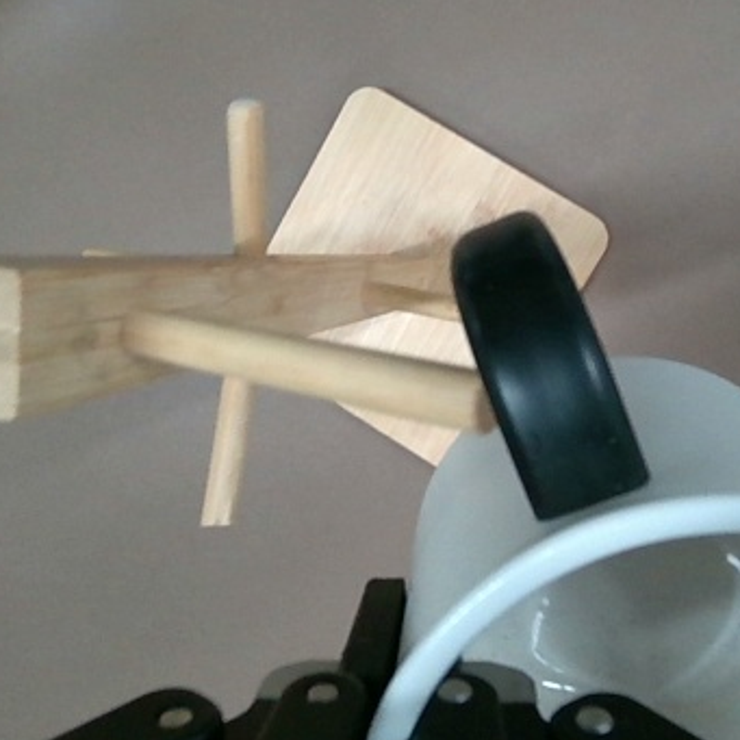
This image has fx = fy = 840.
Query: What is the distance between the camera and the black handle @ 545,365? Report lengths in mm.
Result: ~108 millimetres
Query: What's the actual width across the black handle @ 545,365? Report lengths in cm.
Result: ~1.6 centimetres
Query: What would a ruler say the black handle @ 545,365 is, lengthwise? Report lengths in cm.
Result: ~4.0 centimetres
